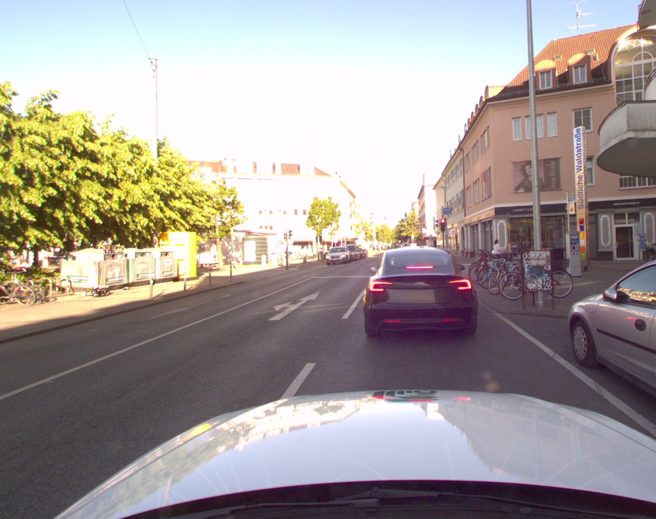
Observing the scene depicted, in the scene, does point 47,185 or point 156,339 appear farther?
point 47,185

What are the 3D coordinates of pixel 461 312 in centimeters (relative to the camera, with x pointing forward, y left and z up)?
(559, -200, -78)

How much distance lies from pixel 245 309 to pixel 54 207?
1014 cm

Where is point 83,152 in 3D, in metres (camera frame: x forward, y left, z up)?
(16.62, 8.92, 4.03)

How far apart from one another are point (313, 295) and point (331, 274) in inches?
347

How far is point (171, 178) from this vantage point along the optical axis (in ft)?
67.0

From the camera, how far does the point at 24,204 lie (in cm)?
1486

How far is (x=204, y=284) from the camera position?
62.9 feet

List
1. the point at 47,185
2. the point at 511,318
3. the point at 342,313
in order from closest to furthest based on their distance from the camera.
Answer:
the point at 511,318 < the point at 342,313 < the point at 47,185

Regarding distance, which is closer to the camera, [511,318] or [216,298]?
[511,318]

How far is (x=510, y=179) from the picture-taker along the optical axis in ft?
81.5

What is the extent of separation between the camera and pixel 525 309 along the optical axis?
25.5 ft

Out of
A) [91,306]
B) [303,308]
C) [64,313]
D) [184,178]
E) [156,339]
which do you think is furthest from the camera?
[184,178]

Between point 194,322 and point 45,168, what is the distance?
855cm

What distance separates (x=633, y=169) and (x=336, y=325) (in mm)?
11268

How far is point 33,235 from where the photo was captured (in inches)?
581

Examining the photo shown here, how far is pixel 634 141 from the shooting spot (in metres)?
7.86

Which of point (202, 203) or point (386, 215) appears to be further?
point (386, 215)

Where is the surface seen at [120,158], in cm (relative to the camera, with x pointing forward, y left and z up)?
(1798, 831, 419)

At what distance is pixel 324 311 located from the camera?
933 centimetres

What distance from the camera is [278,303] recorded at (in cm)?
1123

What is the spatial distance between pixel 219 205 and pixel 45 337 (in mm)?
26820

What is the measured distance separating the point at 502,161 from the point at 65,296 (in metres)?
24.3
